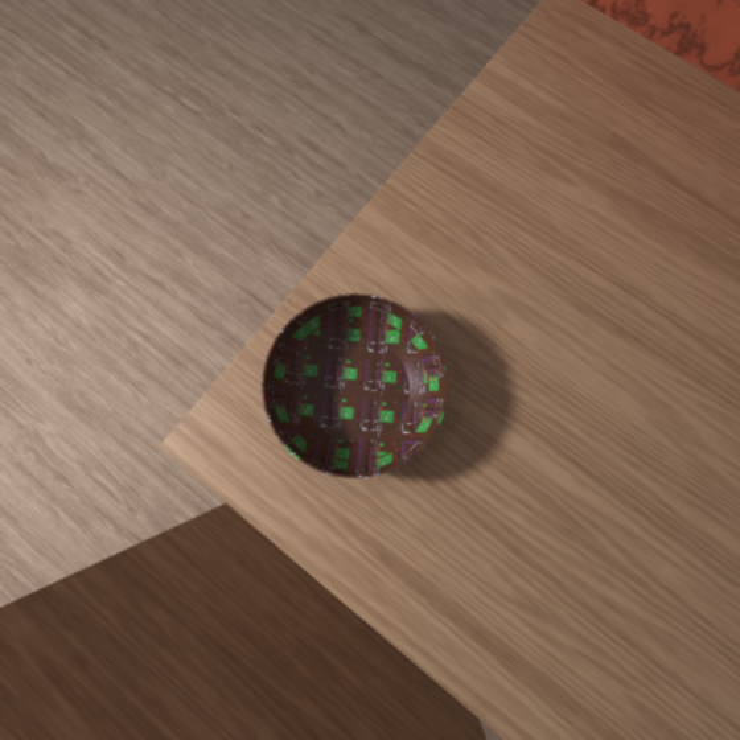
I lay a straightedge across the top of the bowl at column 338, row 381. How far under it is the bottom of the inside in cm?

7.0

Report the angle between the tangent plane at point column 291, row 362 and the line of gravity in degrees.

41

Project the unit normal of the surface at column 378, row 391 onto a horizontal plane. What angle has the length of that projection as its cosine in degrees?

90

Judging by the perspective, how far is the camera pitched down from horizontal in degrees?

80

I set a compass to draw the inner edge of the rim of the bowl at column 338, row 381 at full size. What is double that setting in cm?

23.9

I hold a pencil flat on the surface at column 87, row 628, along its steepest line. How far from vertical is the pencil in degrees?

0

